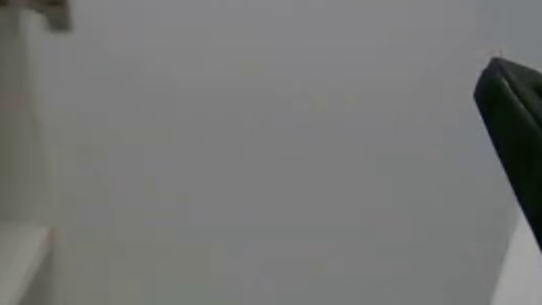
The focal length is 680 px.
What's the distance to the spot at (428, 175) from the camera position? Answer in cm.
From where the picture was taken, the spot at (428, 175) is about 57.1 cm away.
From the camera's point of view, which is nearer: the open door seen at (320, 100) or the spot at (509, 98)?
Looking at the open door seen at (320, 100) and the spot at (509, 98), what sits nearer the lens is the spot at (509, 98).
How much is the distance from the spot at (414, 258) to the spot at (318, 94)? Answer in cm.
From the spot at (414, 258) to the spot at (318, 94) it is 18.8 cm.
